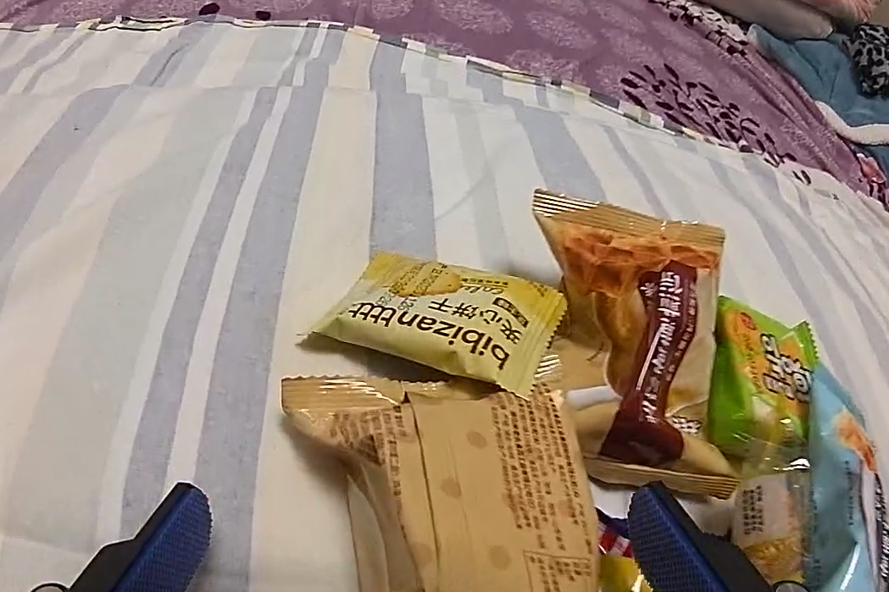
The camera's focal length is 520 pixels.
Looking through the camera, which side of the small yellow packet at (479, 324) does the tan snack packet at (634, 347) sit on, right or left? right
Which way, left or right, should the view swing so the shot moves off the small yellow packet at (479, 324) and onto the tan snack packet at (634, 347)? right
